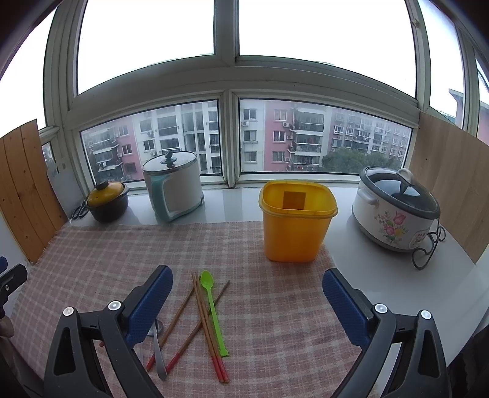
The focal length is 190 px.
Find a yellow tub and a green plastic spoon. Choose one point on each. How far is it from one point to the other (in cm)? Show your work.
Yellow tub: pixel (295, 225), depth ≈ 31.7 cm
Green plastic spoon: pixel (212, 303), depth ≈ 30.4 cm
Offset in the image plane ≈ 20.0 cm
Depth offset = 31.7 - 30.4 = 1.3 cm
Total distance = √(offset in the image plane² + depth offset²) = √(20.0² + 1.3²) = 20.0 cm
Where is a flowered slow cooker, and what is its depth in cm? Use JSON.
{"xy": [396, 211], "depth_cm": 32.7}
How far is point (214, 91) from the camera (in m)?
0.479
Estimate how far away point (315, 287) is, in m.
0.334
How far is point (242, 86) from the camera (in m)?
0.471
